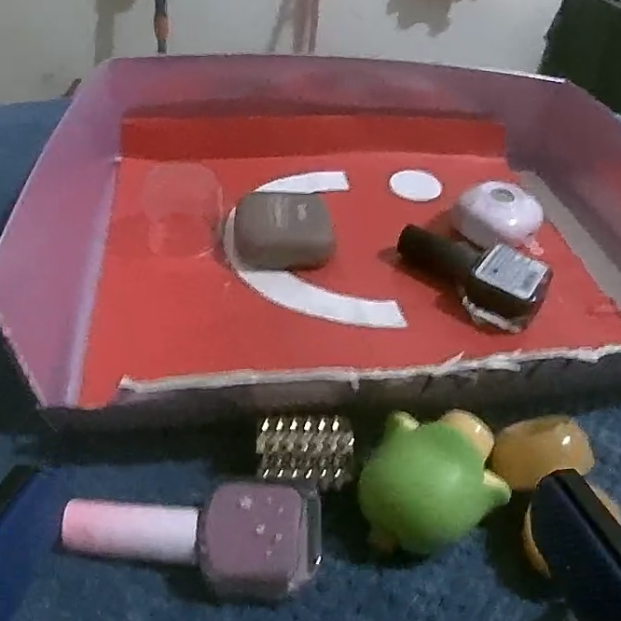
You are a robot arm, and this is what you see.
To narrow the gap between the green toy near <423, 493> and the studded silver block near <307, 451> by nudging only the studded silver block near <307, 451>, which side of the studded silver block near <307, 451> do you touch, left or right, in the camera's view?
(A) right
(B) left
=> (B) left
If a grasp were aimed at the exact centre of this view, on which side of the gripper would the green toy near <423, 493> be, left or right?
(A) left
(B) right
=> (B) right
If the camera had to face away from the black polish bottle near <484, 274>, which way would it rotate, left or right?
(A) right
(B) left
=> (B) left
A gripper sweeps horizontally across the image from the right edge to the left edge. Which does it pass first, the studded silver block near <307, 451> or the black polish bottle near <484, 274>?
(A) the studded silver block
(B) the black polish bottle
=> (B) the black polish bottle
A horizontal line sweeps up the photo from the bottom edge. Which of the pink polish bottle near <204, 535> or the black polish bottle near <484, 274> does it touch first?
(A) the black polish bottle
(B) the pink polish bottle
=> (B) the pink polish bottle
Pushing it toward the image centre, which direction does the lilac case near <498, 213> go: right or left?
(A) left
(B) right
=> (A) left
